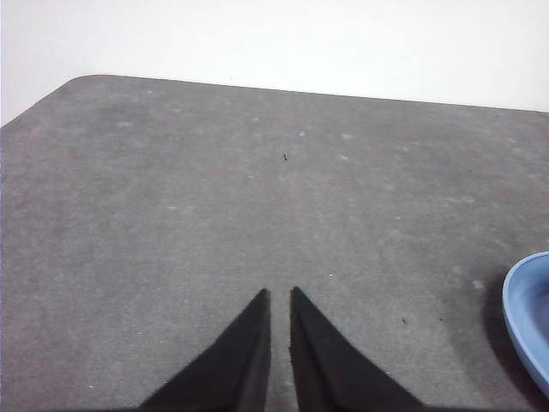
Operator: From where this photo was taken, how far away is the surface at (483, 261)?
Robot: Approx. 346 millimetres.
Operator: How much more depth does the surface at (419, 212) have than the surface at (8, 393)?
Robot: Approx. 198 millimetres.
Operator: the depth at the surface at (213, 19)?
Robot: Approx. 644 millimetres.
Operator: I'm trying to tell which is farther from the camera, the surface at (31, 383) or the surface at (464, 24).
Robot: The surface at (464, 24).
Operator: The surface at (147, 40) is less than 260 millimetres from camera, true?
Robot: No.
